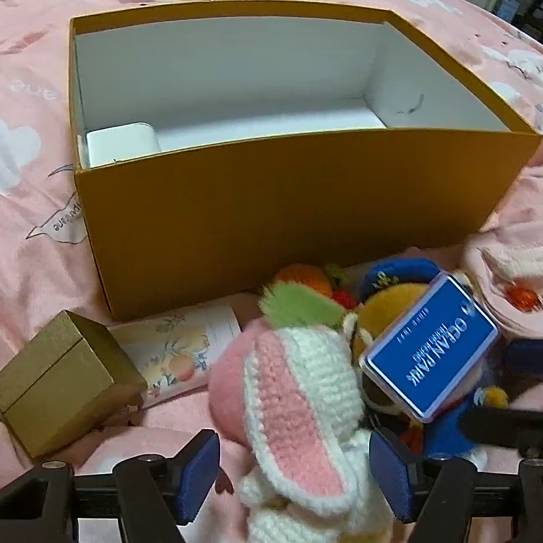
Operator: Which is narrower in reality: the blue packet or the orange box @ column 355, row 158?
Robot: The blue packet.
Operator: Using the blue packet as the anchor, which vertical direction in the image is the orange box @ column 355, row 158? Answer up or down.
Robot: Up.
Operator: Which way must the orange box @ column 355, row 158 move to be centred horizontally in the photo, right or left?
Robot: Left.
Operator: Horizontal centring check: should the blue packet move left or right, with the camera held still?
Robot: Left.
